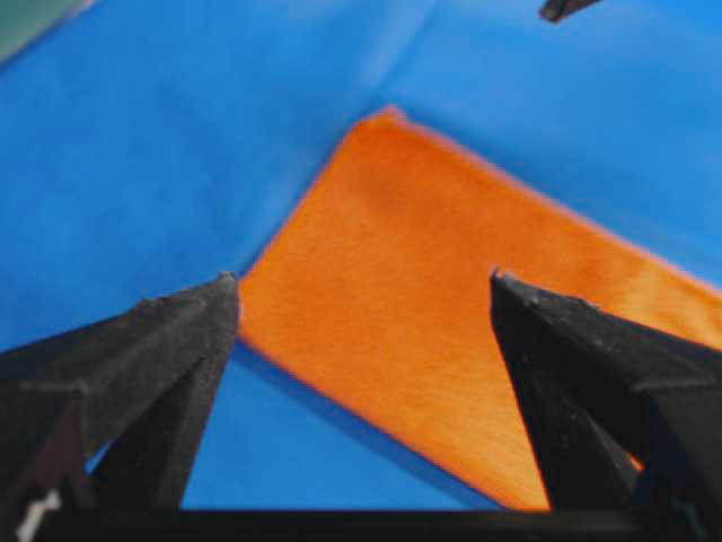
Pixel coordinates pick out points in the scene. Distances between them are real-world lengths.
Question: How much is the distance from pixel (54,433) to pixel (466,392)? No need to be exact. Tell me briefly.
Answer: Just about 227 millimetres.

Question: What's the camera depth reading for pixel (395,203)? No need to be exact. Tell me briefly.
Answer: Close to 343 millimetres.

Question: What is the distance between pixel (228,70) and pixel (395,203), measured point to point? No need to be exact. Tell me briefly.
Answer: They're about 117 millimetres apart.

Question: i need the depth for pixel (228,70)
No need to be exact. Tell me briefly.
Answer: Approximately 376 millimetres.

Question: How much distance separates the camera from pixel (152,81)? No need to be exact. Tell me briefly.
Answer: About 363 millimetres from the camera.

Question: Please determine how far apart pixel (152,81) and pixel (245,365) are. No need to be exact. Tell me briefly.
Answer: They're about 163 millimetres apart.

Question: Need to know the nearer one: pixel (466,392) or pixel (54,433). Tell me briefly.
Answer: Pixel (54,433) is nearer.

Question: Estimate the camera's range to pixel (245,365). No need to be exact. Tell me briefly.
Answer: 288 millimetres from the camera.

